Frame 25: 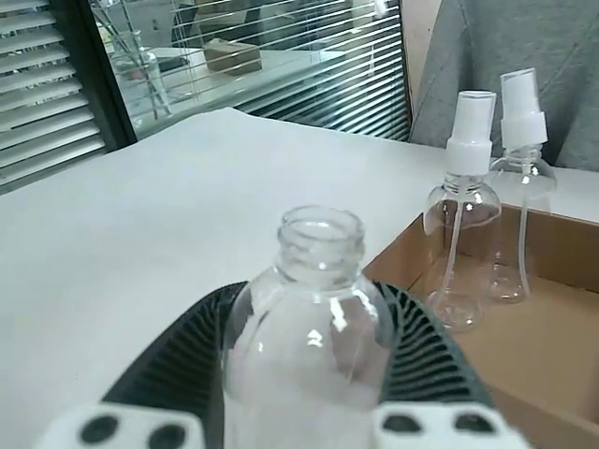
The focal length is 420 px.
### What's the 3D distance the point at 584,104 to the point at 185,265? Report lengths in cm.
approximately 40.7 cm

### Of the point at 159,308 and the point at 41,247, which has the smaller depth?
the point at 159,308

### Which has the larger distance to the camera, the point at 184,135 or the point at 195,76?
the point at 195,76

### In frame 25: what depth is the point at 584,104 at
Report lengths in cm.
approximately 40.0 cm

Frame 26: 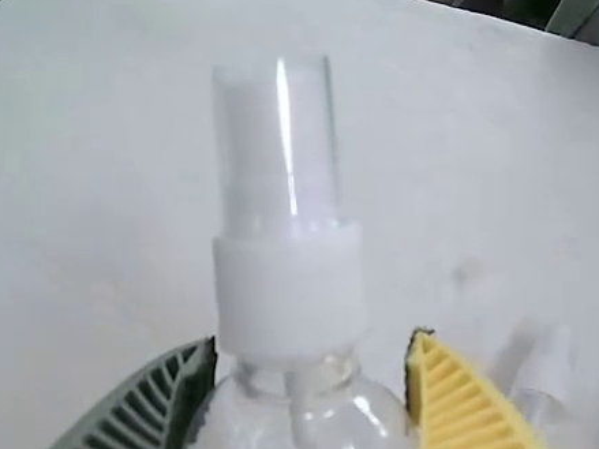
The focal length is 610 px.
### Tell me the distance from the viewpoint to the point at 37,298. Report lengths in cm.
approximately 31.4 cm

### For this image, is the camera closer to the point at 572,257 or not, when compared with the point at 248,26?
yes

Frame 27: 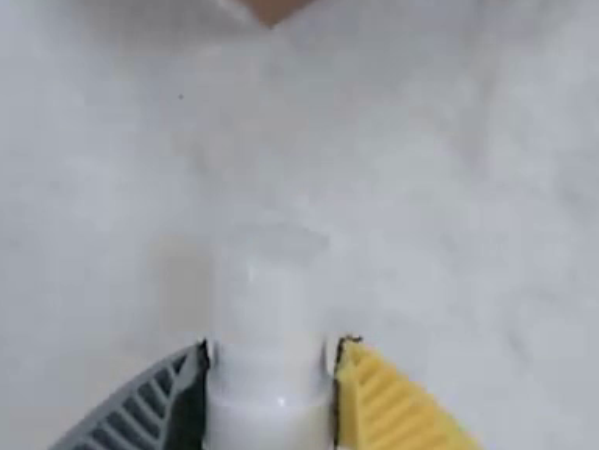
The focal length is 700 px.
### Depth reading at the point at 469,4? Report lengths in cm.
approximately 15.2 cm

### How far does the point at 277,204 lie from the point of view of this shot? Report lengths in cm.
approximately 16.0 cm

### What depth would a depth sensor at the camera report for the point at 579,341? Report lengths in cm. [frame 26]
approximately 28.5 cm

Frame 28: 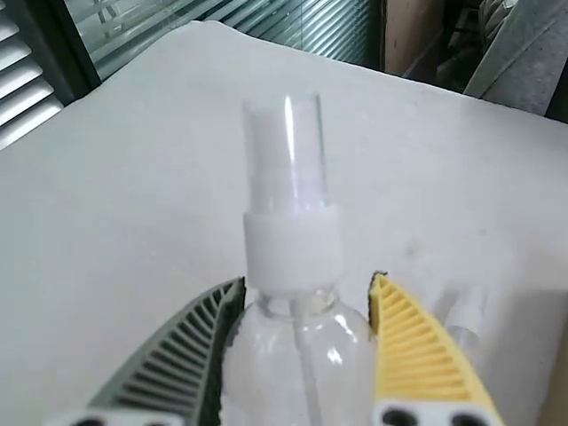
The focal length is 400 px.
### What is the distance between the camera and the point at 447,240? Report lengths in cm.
approximately 31.6 cm

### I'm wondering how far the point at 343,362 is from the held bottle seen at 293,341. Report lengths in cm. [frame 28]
approximately 1.7 cm

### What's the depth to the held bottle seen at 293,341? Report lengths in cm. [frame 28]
approximately 12.5 cm

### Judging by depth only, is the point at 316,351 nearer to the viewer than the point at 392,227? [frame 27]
yes

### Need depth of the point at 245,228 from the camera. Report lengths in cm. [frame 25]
approximately 43.8 cm

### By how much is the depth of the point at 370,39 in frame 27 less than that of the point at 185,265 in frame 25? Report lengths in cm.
24.1 cm

